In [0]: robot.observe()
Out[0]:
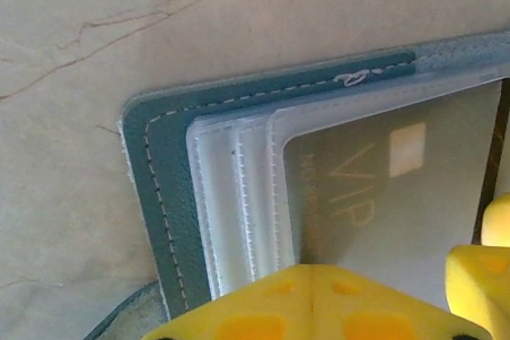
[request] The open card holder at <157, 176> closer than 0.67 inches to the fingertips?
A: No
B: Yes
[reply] A
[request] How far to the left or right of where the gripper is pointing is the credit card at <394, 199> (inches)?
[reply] right 0.7 inches
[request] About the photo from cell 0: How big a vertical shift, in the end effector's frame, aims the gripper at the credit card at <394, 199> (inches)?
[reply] up 0.6 inches
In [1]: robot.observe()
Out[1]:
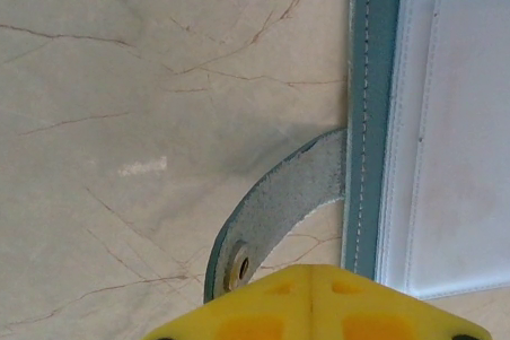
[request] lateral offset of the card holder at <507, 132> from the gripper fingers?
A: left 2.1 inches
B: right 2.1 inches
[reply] B
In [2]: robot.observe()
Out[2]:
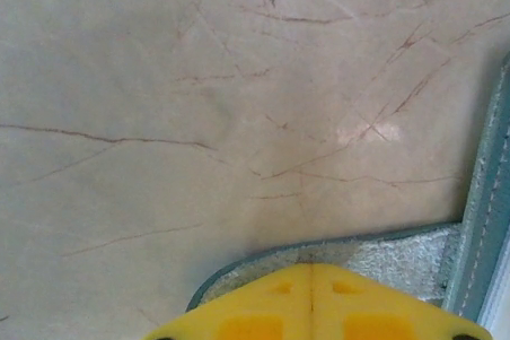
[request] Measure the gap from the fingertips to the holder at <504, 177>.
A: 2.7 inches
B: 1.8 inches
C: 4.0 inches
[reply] B
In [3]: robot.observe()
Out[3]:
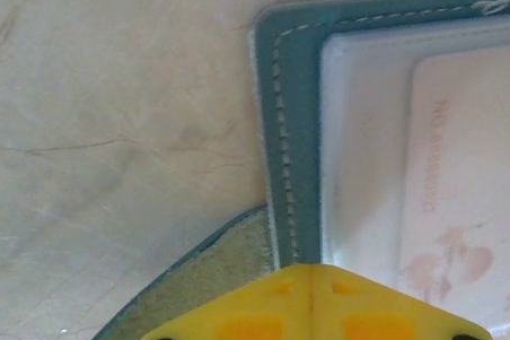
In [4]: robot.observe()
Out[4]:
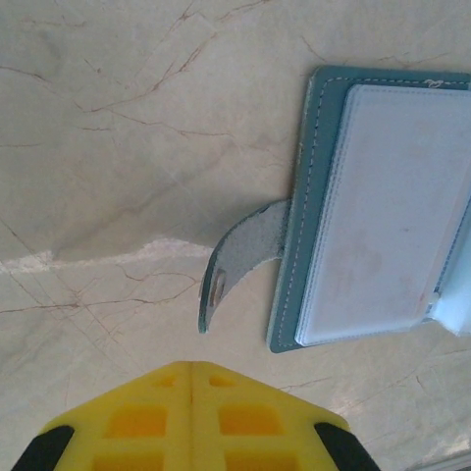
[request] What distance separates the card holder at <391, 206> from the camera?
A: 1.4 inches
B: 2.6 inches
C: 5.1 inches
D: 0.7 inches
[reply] C
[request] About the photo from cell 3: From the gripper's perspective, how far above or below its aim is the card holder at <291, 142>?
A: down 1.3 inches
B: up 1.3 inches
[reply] B
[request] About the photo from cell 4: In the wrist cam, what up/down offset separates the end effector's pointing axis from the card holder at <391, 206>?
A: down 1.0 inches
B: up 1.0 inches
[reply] B
